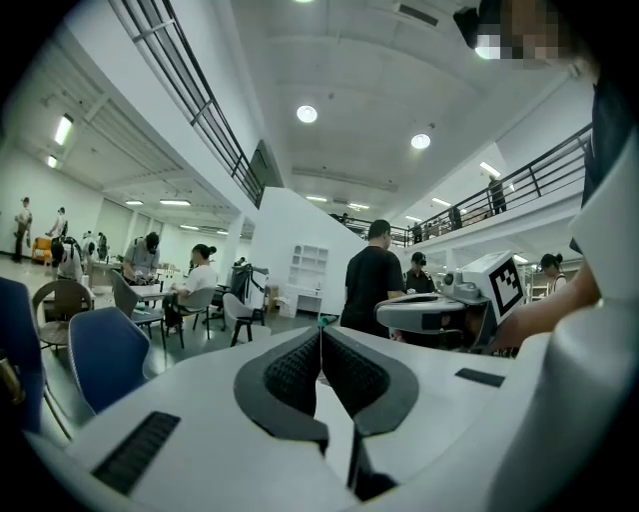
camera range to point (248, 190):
4.23 meters
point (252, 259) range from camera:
4.35 meters
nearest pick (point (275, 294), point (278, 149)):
point (275, 294)
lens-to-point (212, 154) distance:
2.09 meters
